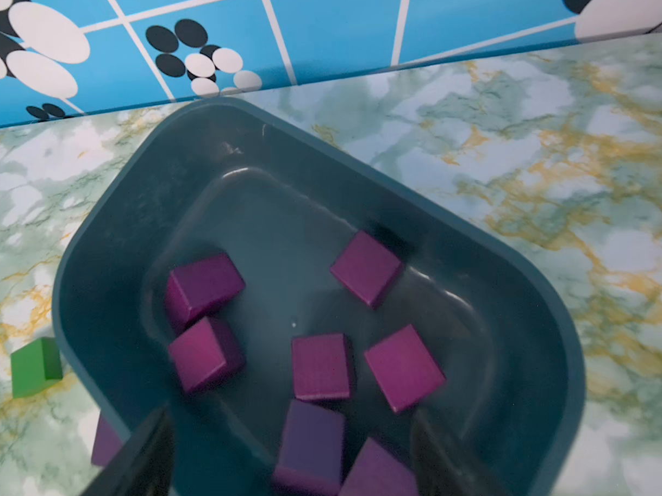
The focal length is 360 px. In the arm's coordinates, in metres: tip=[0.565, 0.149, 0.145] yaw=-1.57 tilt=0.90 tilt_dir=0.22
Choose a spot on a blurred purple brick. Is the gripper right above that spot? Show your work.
Blurred purple brick: at (308, 449)
Spot straight below the gripper: (334, 411)
Error right in the picture ≈ -0.013 m
Error up in the picture ≈ -0.016 m
Picture right, in the arm's axes = (cos(yaw), sin(yaw)) = (cos(-1.57), sin(-1.57)) = (0.001, -1.000)
Picture up, in the arm's axes = (-sin(yaw), cos(yaw)) = (1.000, 0.001)
Move = error right × picture right + error up × picture up = -0.013 × (0.001, -1.000) + (-0.016) × (1.000, 0.001) = (-0.016, 0.013) m
Goal = tip + move = (0.565, 0.149) + (-0.016, 0.013) = (0.549, 0.162) m
Distance to move = √((-0.016)² + 0.013²) = 0.021 m
Lined up (within 0.02 m)? 0.021 ≥ 0.02, so no
